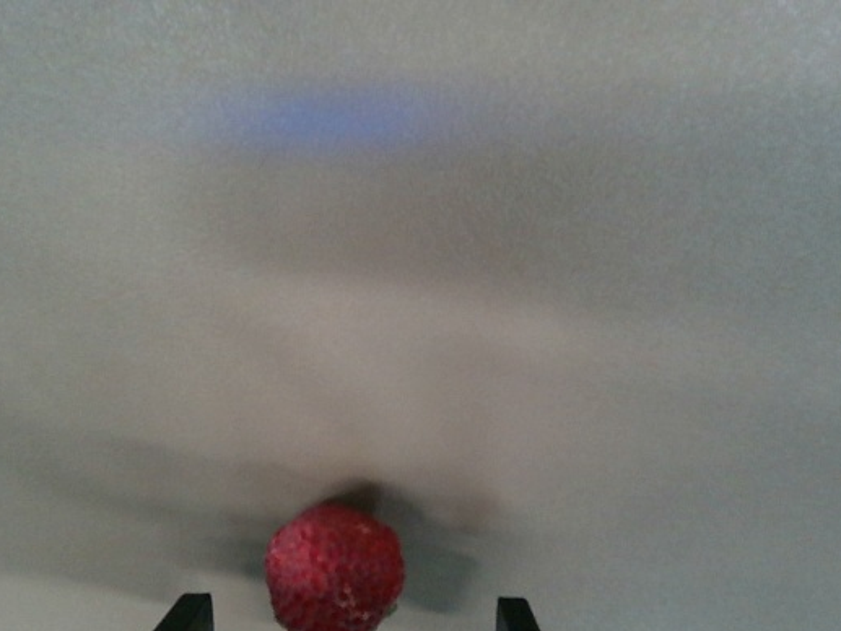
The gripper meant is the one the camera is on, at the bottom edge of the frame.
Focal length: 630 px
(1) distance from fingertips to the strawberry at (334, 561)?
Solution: 0.042 metres
